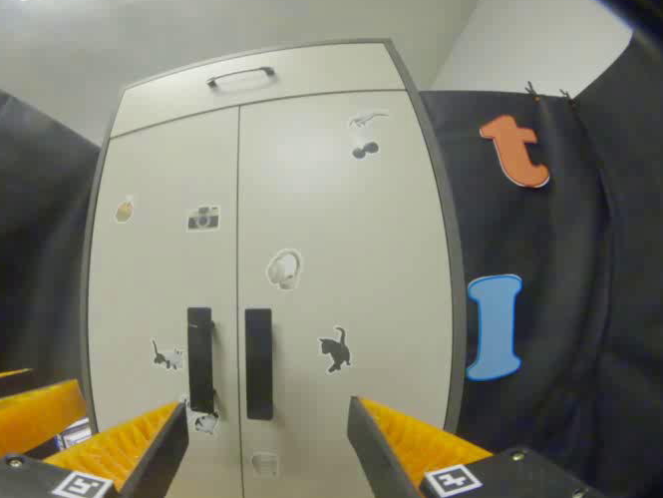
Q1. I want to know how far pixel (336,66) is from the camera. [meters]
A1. about 0.448m

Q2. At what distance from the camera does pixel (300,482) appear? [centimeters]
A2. about 30.7cm

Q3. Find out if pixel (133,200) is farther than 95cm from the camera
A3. no

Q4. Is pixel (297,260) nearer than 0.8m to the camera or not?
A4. yes

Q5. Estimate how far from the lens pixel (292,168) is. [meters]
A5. about 0.400m

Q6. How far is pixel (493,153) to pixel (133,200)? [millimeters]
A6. about 934mm

